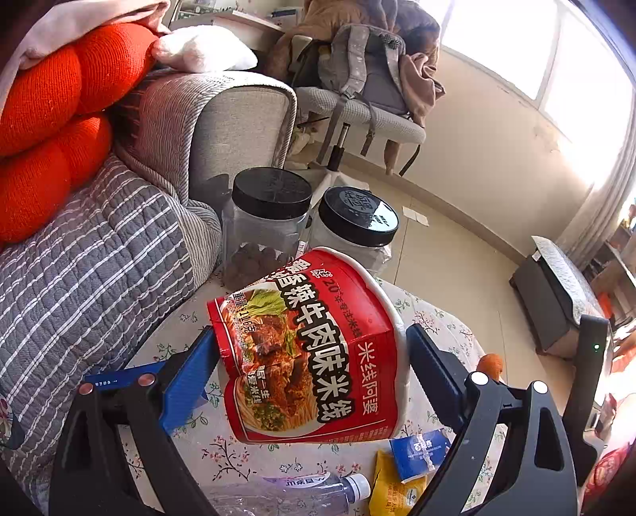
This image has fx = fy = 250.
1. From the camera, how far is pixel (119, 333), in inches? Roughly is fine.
It's about 8 in away.
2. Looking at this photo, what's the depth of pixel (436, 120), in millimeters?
It's about 1213 mm away.
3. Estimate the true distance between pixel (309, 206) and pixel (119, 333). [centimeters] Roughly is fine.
The distance is about 25 cm.
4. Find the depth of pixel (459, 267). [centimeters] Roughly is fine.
It's about 108 cm away.
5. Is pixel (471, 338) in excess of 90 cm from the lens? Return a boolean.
False
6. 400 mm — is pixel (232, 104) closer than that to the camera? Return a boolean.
True
